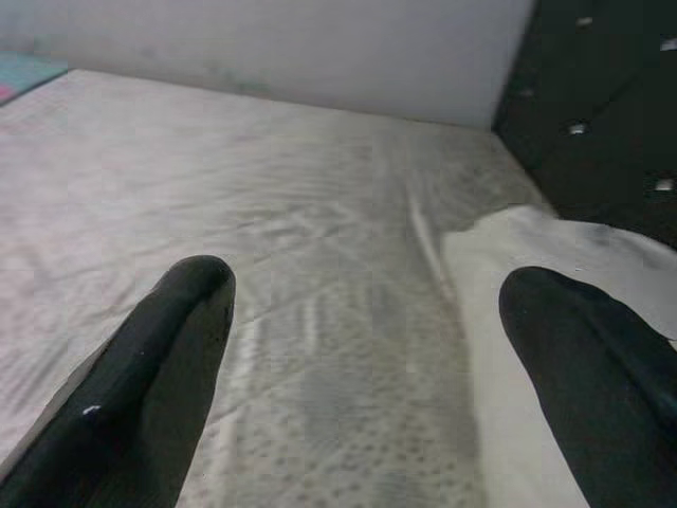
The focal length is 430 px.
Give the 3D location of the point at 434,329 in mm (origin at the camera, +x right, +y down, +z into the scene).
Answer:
(126, 105, 595)

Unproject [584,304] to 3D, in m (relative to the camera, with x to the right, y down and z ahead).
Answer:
(0.045, 0.009, 0.081)

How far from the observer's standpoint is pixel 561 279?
0.092 metres

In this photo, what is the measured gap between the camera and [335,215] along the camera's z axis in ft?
2.587

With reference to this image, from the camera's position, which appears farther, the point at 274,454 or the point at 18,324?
the point at 18,324

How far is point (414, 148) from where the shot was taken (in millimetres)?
1075

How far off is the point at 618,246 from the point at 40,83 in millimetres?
1281

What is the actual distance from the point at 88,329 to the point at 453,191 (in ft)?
2.348

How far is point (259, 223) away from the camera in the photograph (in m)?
0.731

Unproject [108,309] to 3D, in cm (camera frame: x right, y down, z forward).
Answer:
(-29.1, 6.9, 53.5)

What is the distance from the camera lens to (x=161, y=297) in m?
0.079

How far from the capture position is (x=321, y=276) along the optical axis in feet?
2.122

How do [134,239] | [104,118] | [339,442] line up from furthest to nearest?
[104,118] > [134,239] > [339,442]

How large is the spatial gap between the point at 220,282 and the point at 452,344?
52.9cm

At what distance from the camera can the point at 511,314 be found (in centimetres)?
10.4

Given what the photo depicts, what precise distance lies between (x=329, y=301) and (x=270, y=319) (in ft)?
0.295

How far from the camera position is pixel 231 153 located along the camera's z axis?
36.17 inches

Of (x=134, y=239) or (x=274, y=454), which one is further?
(x=134, y=239)

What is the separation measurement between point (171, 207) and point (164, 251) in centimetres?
12.2

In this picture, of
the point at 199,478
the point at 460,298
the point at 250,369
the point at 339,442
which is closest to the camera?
the point at 199,478

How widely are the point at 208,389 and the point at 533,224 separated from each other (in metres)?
0.588

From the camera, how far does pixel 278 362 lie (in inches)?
20.14
